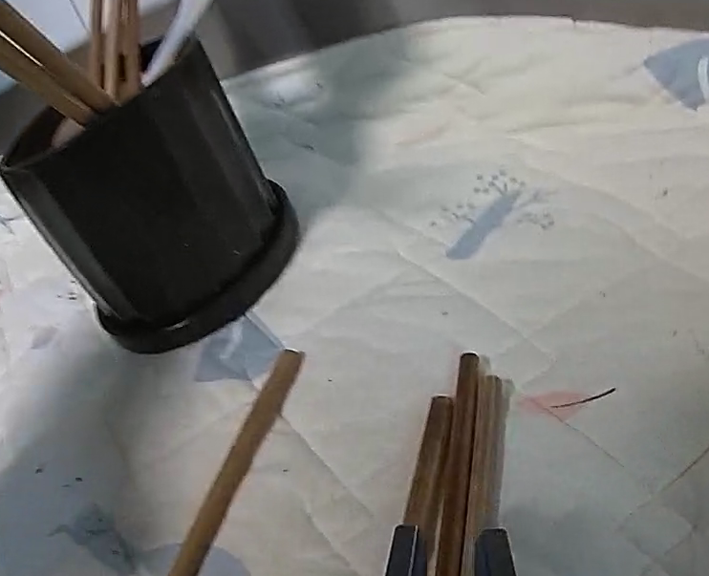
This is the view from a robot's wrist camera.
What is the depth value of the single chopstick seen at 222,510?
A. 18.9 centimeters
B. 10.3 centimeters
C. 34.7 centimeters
A
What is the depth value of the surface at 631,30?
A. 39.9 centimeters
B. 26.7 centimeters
B
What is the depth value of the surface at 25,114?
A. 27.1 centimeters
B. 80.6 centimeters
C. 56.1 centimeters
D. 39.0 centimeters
D
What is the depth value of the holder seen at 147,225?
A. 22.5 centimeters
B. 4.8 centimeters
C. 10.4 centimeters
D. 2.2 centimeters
A
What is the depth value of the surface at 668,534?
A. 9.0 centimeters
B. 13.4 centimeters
B
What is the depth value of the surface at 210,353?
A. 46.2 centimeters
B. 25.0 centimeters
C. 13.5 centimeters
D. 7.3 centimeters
B
